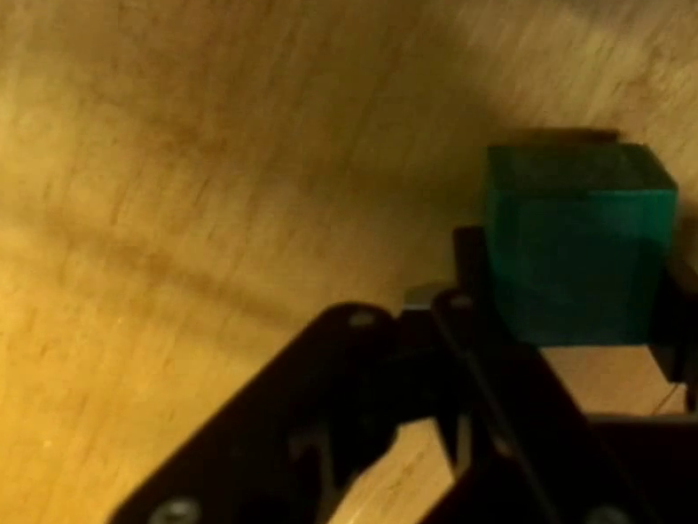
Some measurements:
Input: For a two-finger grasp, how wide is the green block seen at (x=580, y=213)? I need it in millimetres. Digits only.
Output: 38
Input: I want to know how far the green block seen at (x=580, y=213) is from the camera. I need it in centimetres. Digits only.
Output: 13.2
